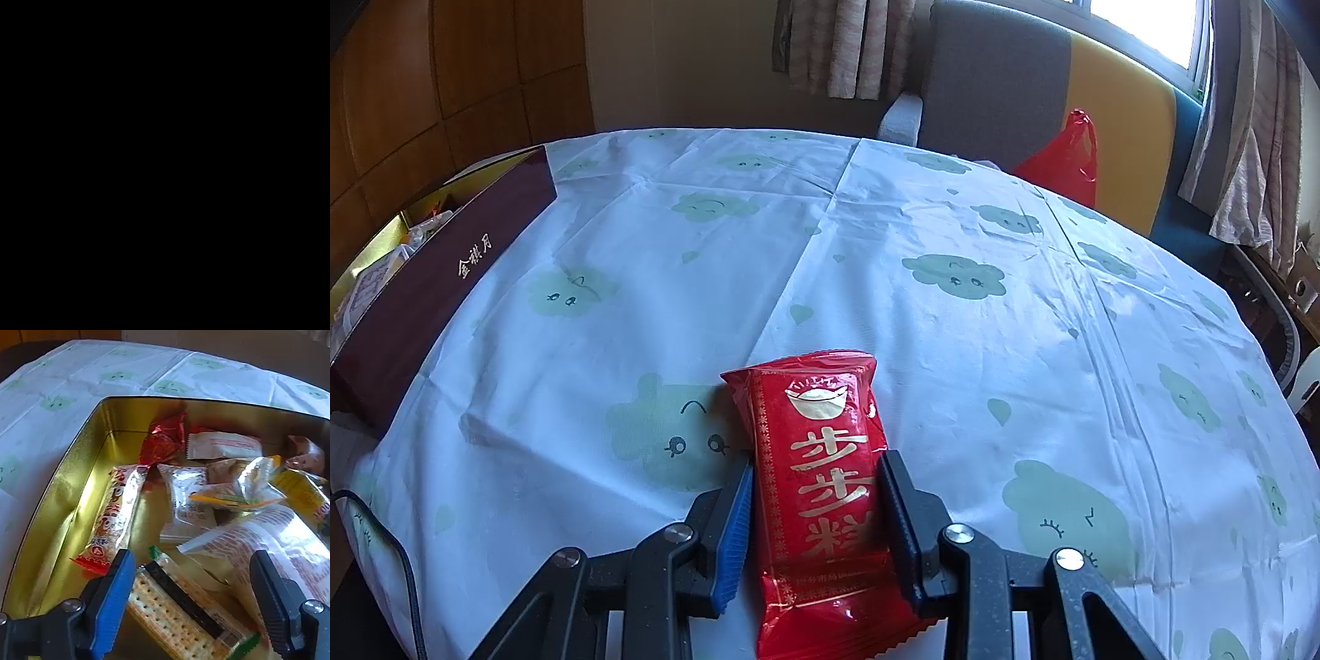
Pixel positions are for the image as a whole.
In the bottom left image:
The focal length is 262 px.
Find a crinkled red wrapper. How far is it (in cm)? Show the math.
Position in the image: (163, 440)
Edges: (140, 448), (186, 433)
Apparent size = sqrt((186 - 140)^2 + (448 - 433)^2) = 48 px
Actual size ≈ 5.2 cm
Depth = focal length * actual size / apparent size = 262 * 5.2 / 48 = 28.4 cm
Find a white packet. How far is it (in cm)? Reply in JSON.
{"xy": [223, 445], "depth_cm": 28.3}
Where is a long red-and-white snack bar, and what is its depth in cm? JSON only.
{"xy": [114, 512], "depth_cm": 20.2}
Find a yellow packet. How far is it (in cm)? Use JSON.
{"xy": [311, 497], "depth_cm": 21.8}
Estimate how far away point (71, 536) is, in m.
0.22
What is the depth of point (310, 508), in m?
0.21
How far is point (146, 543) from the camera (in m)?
0.22
